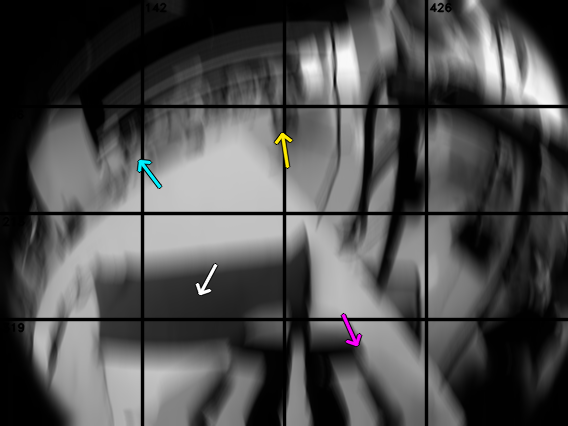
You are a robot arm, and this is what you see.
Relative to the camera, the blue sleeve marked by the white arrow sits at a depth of 147 mm.
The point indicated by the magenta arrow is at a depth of 71 mm.
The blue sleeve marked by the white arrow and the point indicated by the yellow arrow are 3426 mm apart.
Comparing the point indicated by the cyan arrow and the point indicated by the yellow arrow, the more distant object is the point indicated by the yellow arrow.
